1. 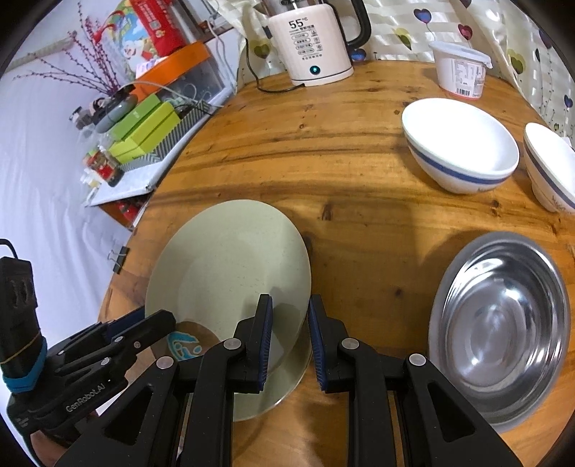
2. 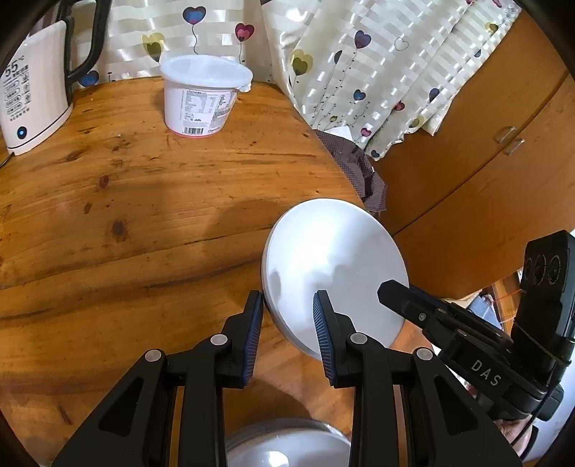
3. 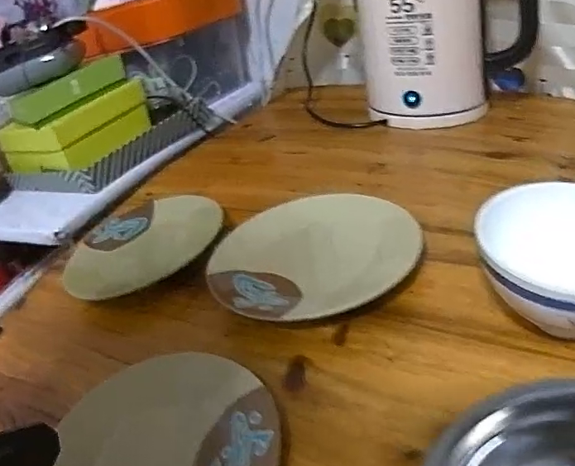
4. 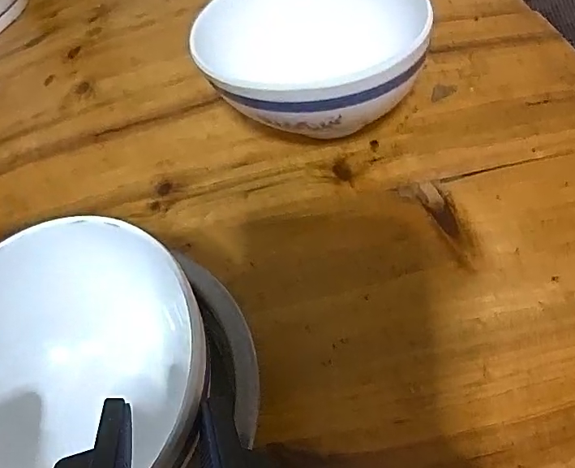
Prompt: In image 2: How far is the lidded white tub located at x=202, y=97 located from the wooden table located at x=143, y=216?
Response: Around 0.141 m

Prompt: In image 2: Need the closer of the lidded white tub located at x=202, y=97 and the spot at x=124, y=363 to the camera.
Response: The spot at x=124, y=363

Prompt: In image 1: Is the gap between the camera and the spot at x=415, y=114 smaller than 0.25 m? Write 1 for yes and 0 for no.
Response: 1

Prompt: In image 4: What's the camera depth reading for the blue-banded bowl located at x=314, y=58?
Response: Around 0.250 m

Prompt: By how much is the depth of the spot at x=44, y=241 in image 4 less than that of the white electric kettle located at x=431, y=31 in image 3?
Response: 0.339 m

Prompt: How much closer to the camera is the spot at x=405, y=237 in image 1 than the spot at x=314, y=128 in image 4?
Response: 0.050 m

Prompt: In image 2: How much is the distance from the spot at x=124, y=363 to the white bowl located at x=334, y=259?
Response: Around 0.188 m

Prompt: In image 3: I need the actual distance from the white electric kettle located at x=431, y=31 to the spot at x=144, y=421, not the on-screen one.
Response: Around 0.453 m

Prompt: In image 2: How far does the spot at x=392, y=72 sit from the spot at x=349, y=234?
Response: Around 0.704 m

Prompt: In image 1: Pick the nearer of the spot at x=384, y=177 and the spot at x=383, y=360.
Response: The spot at x=383, y=360

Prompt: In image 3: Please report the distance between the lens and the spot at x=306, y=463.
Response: Around 0.229 m

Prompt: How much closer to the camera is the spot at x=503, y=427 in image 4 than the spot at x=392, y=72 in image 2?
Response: 0.343 m

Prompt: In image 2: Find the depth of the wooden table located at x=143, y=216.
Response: Around 0.177 m

